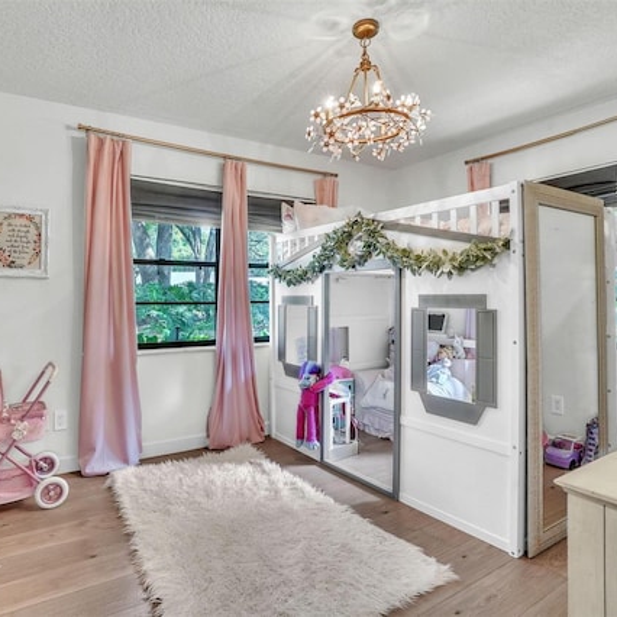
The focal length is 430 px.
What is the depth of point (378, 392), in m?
3.564
